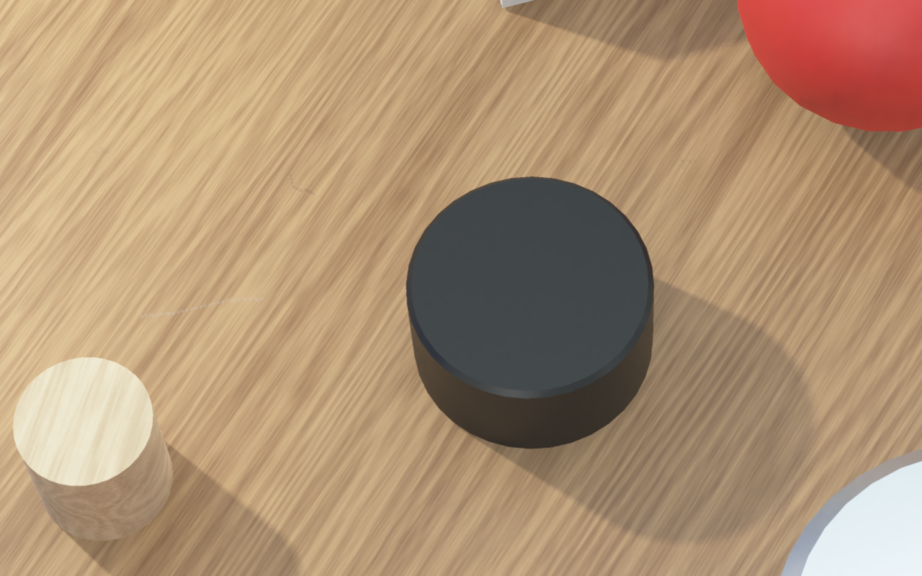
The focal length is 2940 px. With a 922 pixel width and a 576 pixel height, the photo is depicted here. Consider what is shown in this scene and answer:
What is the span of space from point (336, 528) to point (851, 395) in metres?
0.113

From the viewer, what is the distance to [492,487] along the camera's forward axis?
2.034ft

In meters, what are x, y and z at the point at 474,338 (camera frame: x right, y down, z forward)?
(0.003, 0.010, 0.605)

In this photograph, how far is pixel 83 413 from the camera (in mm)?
599

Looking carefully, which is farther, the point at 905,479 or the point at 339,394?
the point at 339,394

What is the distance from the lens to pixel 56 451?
59.6cm

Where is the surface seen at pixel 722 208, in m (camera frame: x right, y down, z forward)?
(0.057, -0.018, 0.647)

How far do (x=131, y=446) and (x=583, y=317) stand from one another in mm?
96

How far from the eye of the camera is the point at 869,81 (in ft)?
2.015

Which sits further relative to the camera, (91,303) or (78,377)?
(91,303)

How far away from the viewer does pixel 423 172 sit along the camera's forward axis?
2.149 ft

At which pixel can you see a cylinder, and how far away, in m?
(94, 448), 0.596 m

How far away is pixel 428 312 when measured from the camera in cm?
60.8

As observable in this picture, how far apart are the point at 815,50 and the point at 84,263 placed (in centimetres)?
16.7

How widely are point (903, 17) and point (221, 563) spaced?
0.181m

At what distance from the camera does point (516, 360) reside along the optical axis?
0.602m

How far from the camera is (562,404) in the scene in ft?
1.981
